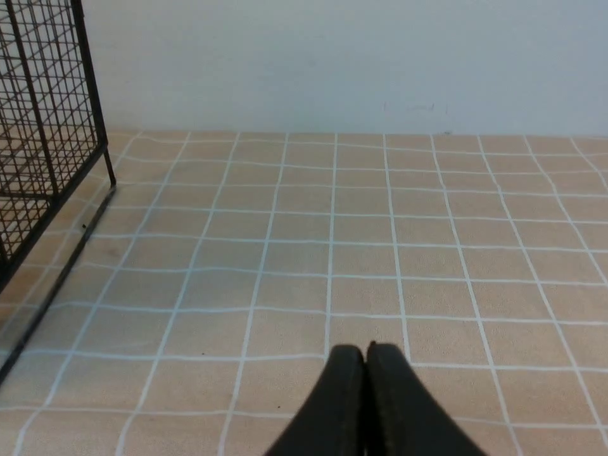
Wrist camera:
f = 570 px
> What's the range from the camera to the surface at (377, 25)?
51.2 cm.
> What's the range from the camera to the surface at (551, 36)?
50.4 cm.
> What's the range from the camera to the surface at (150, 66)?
55.1 cm.
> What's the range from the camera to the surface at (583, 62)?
51.5 cm.
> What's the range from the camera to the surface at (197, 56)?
54.2 cm.
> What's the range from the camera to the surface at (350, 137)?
56.2 cm.
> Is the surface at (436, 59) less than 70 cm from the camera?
Yes.
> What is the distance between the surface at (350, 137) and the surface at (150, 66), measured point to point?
19.8 cm.
